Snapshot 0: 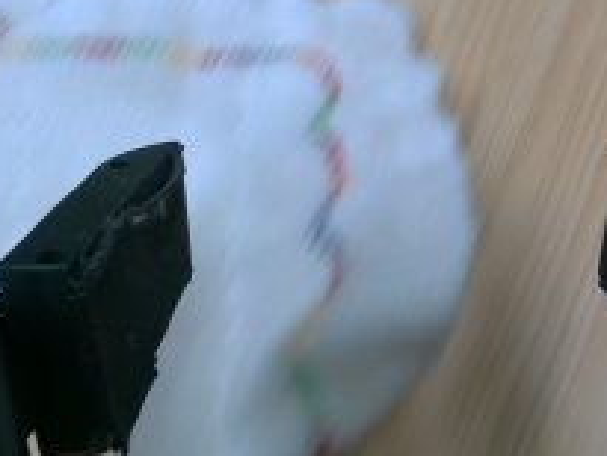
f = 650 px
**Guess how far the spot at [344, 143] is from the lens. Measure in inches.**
5.9in

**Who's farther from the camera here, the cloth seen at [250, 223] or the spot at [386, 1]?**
The spot at [386, 1]

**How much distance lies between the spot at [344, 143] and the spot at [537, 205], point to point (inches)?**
2.1in

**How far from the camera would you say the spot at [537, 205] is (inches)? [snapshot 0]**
6.3in

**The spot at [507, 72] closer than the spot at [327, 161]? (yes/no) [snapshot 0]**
No

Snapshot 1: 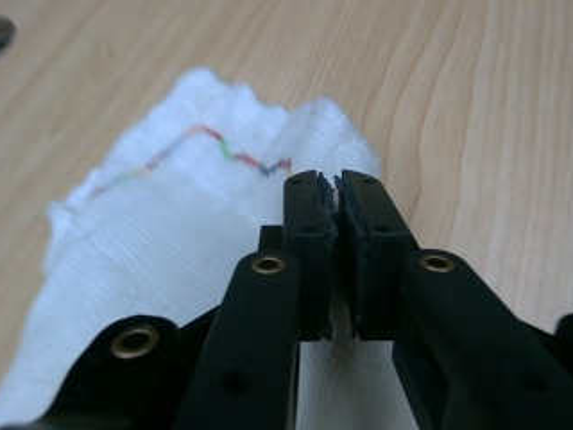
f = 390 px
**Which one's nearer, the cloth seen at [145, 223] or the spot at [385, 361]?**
The spot at [385, 361]

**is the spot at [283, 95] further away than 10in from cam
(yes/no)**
No

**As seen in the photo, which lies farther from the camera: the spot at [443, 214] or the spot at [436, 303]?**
The spot at [443, 214]

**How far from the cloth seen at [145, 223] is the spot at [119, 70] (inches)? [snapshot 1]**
4.1in

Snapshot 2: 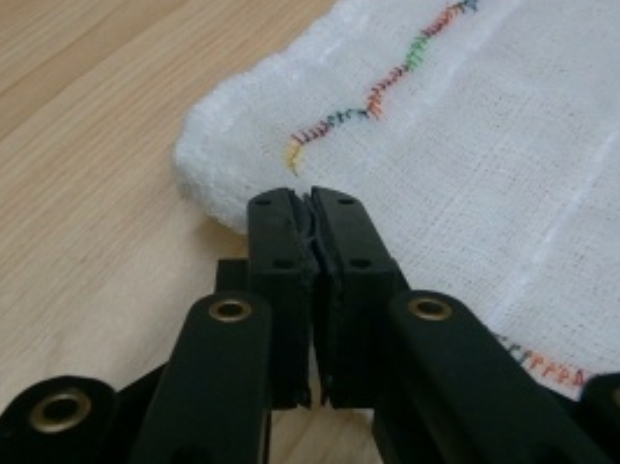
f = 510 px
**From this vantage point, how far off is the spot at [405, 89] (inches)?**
5.8in

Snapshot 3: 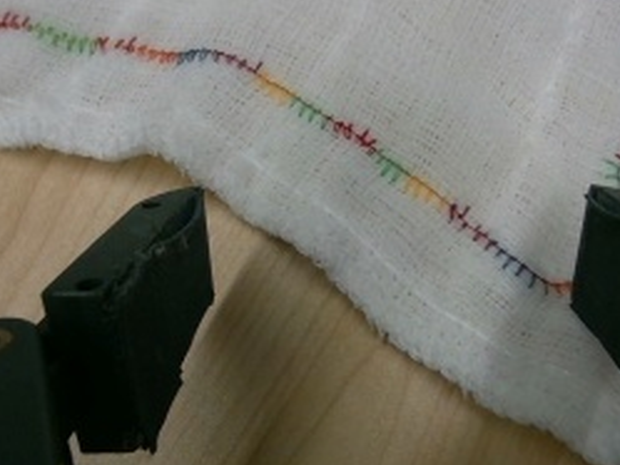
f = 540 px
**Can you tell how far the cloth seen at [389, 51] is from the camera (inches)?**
5.0in

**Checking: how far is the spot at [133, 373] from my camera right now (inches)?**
2.8in

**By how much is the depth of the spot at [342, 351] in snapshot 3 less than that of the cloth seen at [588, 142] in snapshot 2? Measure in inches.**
1.6in

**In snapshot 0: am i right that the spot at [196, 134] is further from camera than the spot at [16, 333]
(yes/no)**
Yes

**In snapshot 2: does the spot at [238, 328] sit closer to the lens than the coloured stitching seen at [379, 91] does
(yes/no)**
Yes

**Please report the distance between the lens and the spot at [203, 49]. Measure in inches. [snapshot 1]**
8.8in

